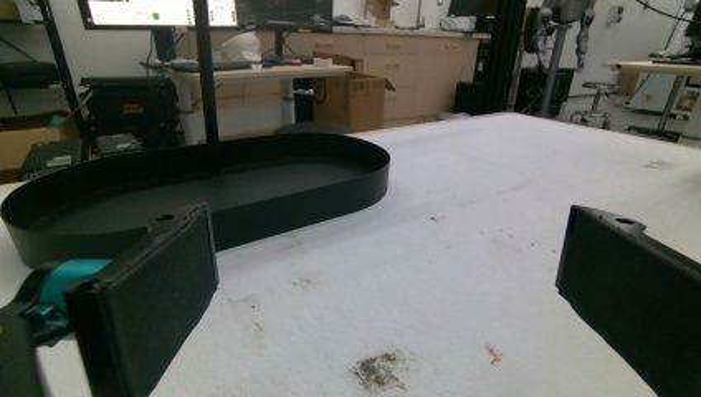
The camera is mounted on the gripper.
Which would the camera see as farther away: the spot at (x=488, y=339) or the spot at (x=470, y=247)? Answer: The spot at (x=470, y=247)
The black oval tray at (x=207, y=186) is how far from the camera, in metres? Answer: Approximately 0.3 m
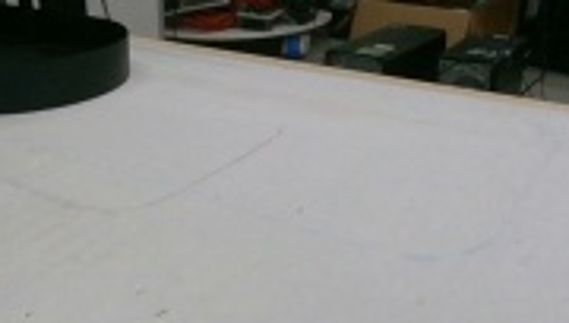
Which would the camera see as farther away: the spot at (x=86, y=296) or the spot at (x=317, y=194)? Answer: The spot at (x=317, y=194)
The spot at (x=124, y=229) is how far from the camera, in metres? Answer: Approximately 0.3 m
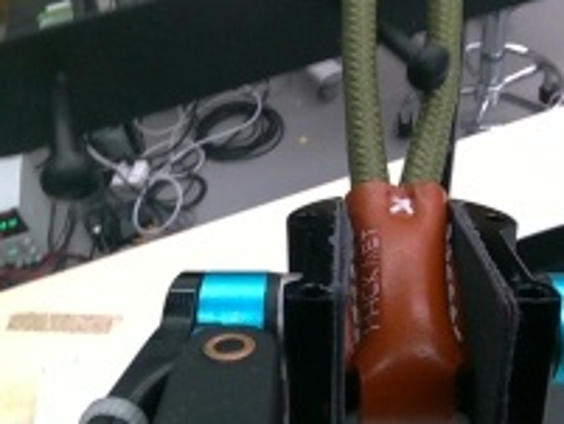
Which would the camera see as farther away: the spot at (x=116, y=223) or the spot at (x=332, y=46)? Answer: The spot at (x=116, y=223)
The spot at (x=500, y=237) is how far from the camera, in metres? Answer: Approximately 0.1 m
